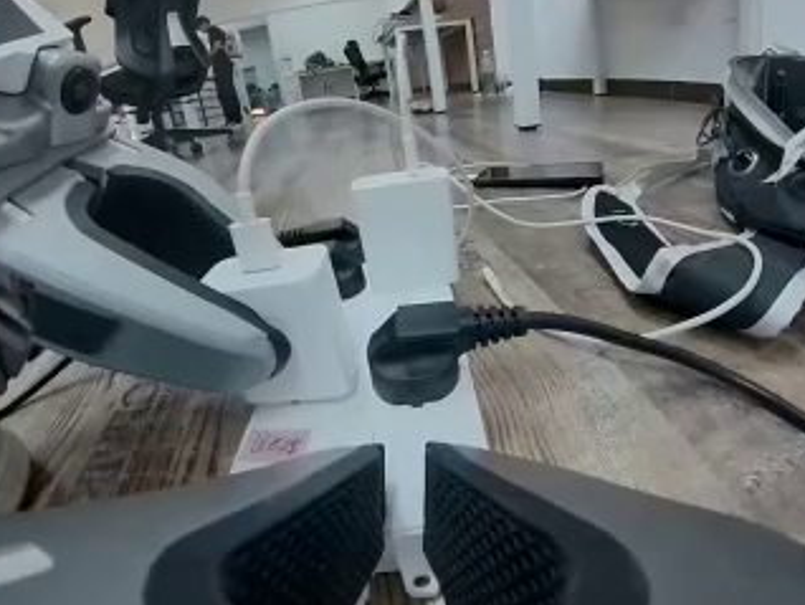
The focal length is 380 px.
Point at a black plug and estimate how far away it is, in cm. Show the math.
Pixel: (421, 343)
Edge pixels: (376, 391), (475, 308)
Span in the image = sqrt((475 - 376)^2 + (391 - 308)^2) = 129 px
Physical span ≈ 4.6 cm
Depth = focal length * physical span / span in the image = 380 * 4.6 / 129 = 13.6 cm
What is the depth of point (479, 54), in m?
3.56
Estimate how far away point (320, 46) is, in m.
5.76
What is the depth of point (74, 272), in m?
0.09
